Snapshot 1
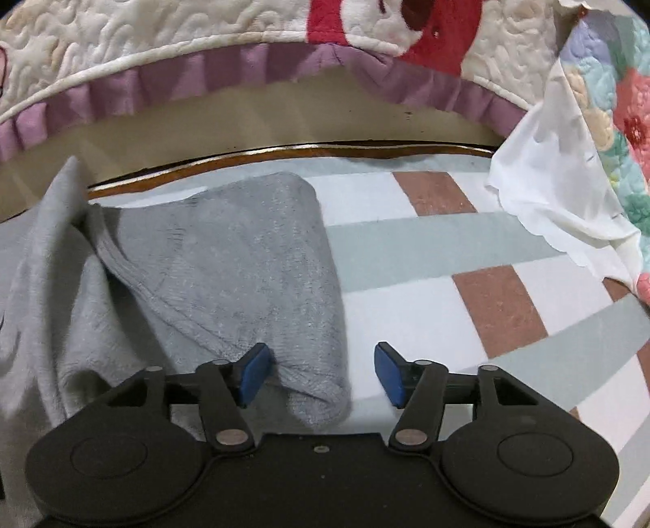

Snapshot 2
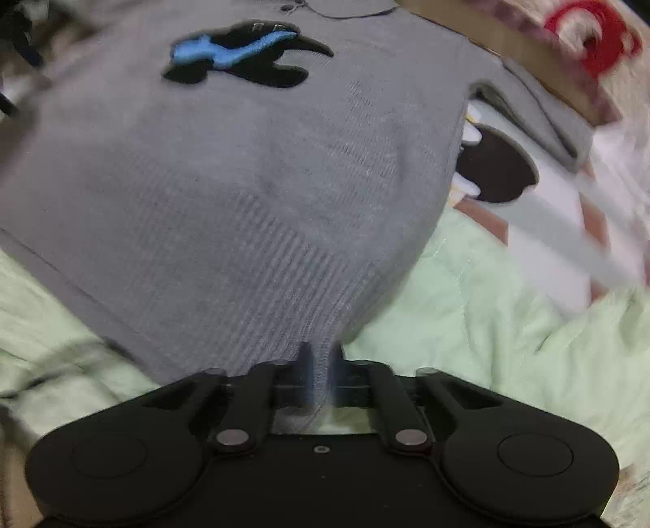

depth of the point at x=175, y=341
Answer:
approximately 138 mm
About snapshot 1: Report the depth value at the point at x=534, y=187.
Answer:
approximately 277 mm
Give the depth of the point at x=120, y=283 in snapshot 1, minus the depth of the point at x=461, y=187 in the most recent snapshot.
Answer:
-94 mm
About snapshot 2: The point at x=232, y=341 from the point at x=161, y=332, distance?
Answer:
approximately 42 mm
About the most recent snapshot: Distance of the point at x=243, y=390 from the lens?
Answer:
approximately 77 mm
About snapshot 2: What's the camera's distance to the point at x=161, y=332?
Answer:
approximately 140 mm
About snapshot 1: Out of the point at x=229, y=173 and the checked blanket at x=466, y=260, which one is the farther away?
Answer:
the point at x=229, y=173
